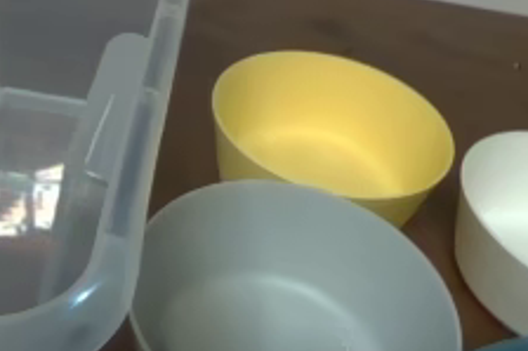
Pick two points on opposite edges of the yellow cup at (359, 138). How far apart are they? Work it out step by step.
Physical span ≈ 11.9 cm
Edges: (214, 101), (451, 162)
Span in the image = √((451 - 214)² + (162 - 101)²) = 245 px
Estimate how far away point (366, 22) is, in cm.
55.4
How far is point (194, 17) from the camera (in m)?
0.517
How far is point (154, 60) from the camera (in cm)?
22.8
